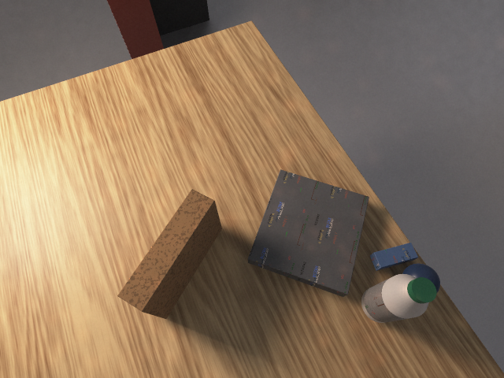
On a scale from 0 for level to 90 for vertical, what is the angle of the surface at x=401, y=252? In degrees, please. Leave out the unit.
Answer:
0
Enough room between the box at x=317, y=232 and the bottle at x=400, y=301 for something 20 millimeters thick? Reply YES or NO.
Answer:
YES
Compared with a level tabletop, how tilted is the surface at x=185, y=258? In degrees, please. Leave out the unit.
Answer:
90
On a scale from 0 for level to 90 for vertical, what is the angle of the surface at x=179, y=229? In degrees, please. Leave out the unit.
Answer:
0
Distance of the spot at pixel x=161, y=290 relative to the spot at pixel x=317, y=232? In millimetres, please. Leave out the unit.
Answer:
275
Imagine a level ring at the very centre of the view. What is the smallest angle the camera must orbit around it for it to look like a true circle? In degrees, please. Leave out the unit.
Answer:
26
